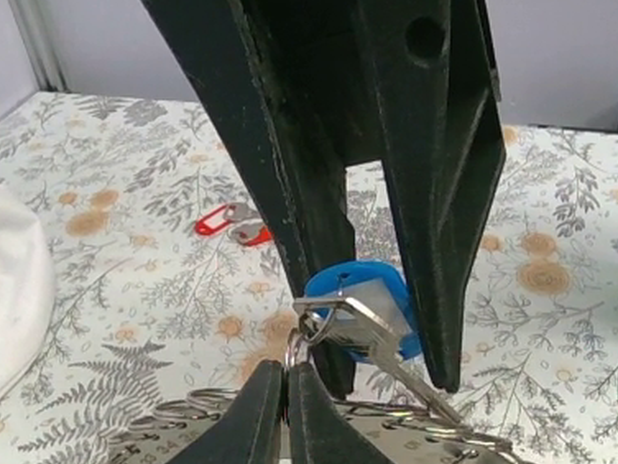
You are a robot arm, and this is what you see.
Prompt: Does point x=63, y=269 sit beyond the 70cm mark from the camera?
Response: no

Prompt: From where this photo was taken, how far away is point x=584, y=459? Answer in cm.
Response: 36.2

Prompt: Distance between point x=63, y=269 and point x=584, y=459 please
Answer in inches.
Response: 16.9

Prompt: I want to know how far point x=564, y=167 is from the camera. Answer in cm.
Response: 60.7

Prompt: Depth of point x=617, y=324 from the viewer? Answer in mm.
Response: 445

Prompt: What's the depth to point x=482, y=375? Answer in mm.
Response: 418

